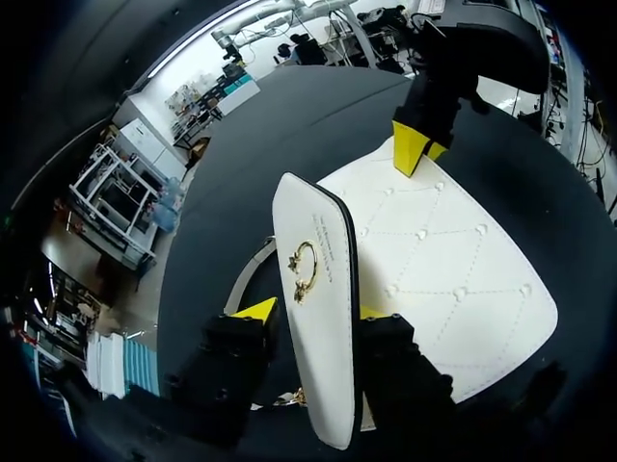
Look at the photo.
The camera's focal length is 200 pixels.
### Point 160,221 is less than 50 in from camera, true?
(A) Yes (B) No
(B) No

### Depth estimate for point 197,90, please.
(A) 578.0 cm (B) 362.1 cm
(B) 362.1 cm

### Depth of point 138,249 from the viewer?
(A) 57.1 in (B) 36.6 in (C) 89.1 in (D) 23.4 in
(C) 89.1 in

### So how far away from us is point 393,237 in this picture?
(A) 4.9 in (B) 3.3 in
(A) 4.9 in

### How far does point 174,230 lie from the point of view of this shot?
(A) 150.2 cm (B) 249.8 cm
(B) 249.8 cm

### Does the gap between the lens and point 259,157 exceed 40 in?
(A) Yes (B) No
(B) No

